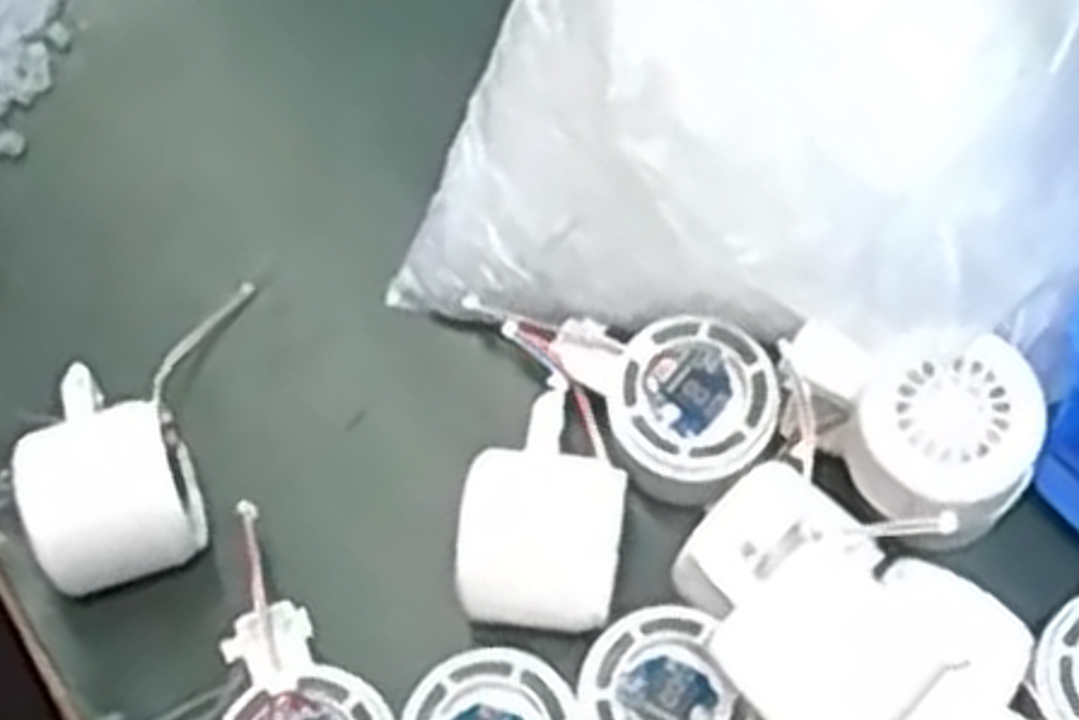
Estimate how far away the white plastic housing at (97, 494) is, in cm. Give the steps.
Edge pixels: (69, 366), (138, 581)
Physical span ≈ 7.9 cm
Apparent span = √((138 − 69)² + (581 − 366)²) = 226 px
Focal length ≈ 1750 px
Distance = focal length × physical span / apparent span = 1750 × 7.9 / 226 = 61.2 cm
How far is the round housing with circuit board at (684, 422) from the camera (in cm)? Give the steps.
Edge pixels: (698, 315), (698, 507)
Physical span ≈ 6.6 cm
Apparent span = 507 − 315 = 192 px
Distance = focal length × physical span / apparent span = 1750 × 6.6 / 192 = 60.2 cm
